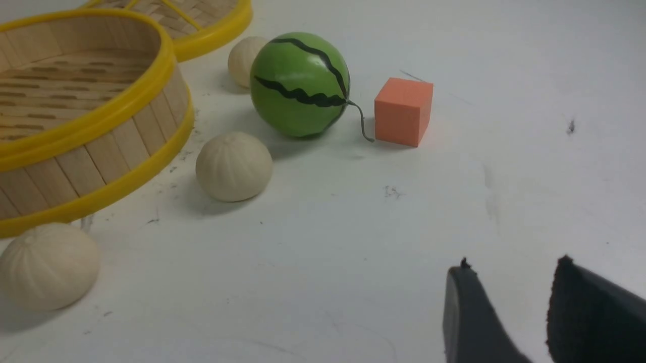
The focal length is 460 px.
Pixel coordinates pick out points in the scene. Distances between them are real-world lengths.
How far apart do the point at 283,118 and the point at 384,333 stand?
0.168m

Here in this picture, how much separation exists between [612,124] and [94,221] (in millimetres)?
379

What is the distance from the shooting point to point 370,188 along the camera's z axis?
0.313 meters

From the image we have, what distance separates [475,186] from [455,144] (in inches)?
1.88

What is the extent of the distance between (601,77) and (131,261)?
396 mm

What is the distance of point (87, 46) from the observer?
434 millimetres

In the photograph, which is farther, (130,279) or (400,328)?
(130,279)

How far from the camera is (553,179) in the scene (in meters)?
0.306

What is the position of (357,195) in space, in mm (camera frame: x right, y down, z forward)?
(17, 4, 309)

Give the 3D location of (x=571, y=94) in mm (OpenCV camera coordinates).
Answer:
(196, -79, 379)

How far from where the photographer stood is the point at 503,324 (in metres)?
0.231

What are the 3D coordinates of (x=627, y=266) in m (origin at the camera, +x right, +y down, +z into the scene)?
(0.161, 0.042, 0.251)

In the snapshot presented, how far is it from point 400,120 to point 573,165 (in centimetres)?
12.2

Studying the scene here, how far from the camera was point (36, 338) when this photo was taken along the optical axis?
24.6 cm

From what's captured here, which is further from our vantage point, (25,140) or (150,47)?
(150,47)

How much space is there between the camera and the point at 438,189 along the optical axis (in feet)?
1.009

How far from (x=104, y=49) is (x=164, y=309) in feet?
0.976

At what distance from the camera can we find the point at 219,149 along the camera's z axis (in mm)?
295

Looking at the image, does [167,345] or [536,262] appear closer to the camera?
[167,345]

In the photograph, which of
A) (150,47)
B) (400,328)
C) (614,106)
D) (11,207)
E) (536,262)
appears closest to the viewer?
(400,328)

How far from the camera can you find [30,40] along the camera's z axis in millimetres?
416

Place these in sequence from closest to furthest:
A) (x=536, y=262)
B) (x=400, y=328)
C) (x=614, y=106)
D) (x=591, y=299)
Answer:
(x=591, y=299), (x=400, y=328), (x=536, y=262), (x=614, y=106)

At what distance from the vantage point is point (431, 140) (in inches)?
13.65
